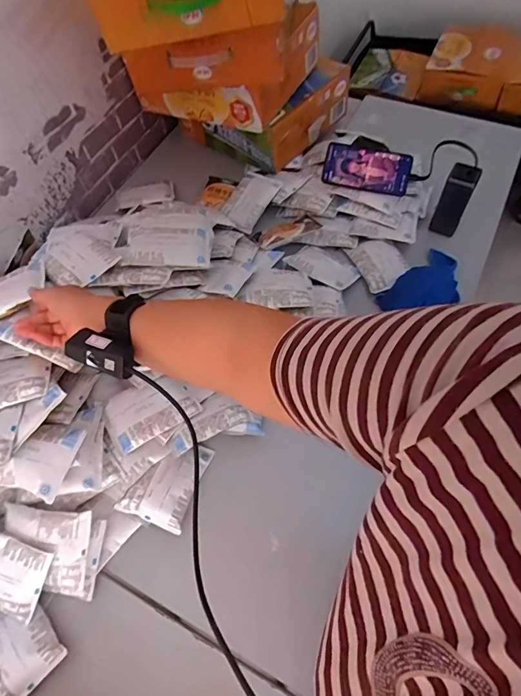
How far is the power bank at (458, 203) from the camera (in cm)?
82.3
